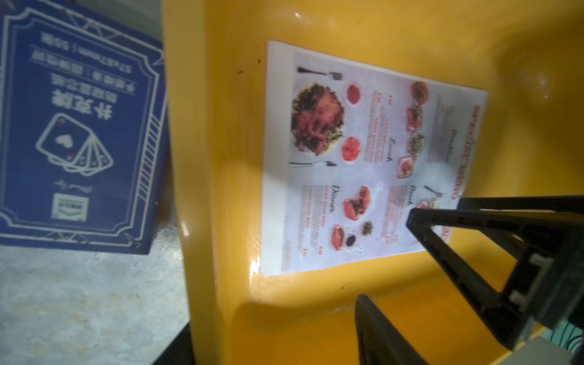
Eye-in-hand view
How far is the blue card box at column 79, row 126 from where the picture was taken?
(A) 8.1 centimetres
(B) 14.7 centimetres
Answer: (A)
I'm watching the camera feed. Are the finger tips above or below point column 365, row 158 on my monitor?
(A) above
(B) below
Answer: (B)
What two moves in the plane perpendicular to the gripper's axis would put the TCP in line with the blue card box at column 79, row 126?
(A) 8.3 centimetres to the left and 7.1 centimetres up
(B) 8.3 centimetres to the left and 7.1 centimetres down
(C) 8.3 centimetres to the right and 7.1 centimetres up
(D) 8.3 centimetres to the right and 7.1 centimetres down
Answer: (A)
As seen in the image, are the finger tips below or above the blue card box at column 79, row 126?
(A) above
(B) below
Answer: (B)
